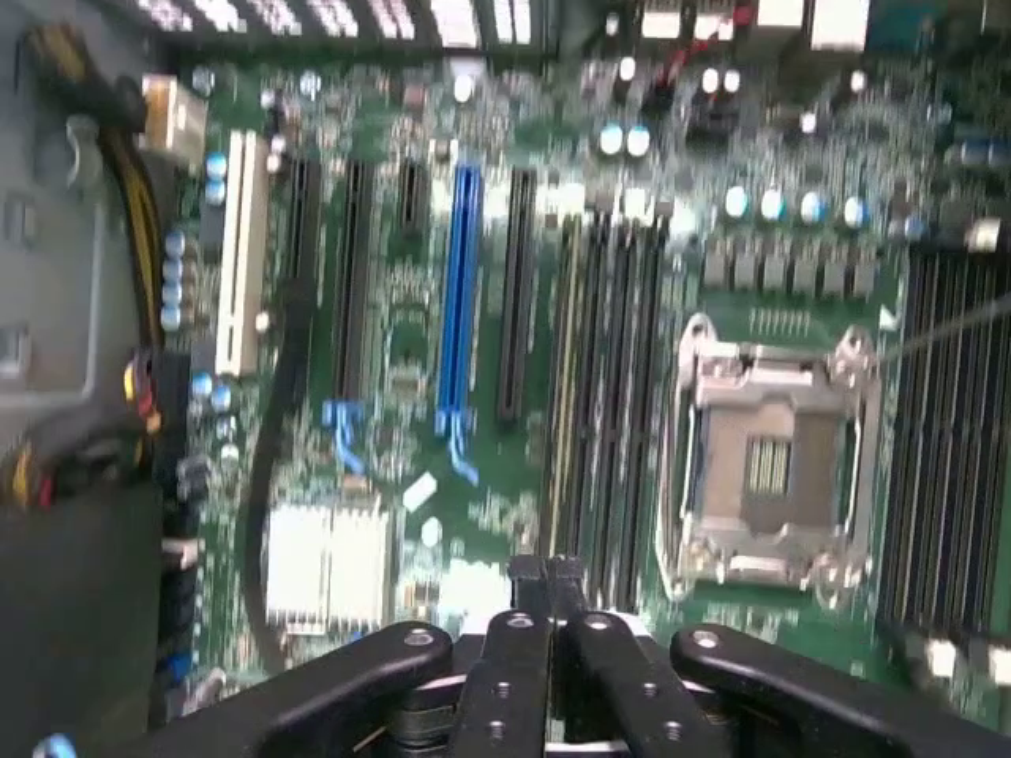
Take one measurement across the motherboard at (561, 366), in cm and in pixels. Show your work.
Real size ≈ 26.4 cm
Endpoints: (195, 369), (903, 364)
Size in pixels = sqrt((903 - 195)^2 + (369 - 364)^2) = 708 px
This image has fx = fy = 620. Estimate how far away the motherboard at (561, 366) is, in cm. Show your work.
Depth = focal length * real size / size in pixels = 620 * 26.4 / 708 = 23.1 cm
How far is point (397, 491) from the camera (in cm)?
23.7
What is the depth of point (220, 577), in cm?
24.2
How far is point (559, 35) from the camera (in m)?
0.22
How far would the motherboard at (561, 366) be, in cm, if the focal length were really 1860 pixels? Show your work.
Depth = focal length * real size / size in pixels = 1860 * 26.4 / 708 = 69.4 cm
